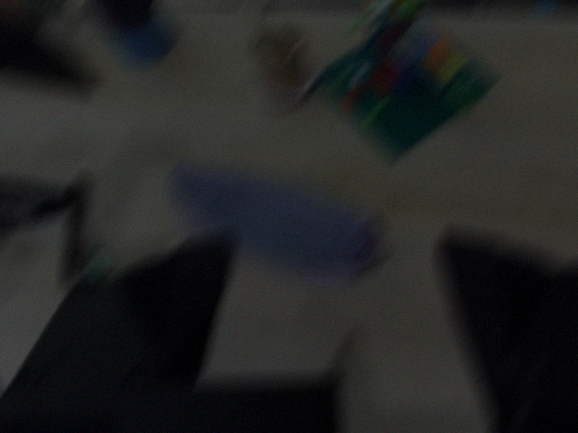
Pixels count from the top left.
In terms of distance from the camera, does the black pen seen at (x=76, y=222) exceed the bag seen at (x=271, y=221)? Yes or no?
yes

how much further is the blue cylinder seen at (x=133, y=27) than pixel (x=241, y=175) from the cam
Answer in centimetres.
15.5 centimetres

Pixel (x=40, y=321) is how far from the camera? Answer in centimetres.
51.1 centimetres

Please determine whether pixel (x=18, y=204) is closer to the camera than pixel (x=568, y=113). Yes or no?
yes

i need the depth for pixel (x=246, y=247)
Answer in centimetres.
47.5 centimetres

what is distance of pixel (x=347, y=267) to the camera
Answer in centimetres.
44.0 centimetres

